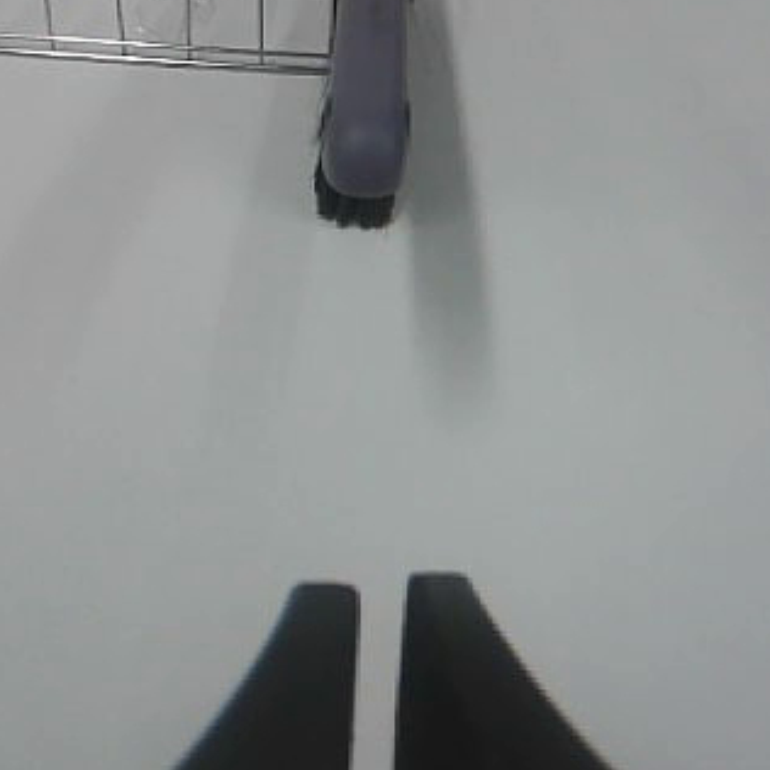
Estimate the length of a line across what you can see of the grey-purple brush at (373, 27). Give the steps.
True size ≈ 2.7 cm
Edges: (335, 25), (406, 29)
Size in pixels = √((406 - 335)² + (29 - 25)²) = 71 px
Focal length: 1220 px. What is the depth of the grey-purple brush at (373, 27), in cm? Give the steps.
Distance = focal length · true size / size in pixels = 1220 · 2.7 / 71 = 46.4 cm
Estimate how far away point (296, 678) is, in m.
0.09
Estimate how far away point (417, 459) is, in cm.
45.9
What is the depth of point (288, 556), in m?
0.43
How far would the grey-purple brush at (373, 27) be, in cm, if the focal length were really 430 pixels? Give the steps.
Distance = focal length · true size / size in pixels = 430 · 2.7 / 71 = 16.4 cm
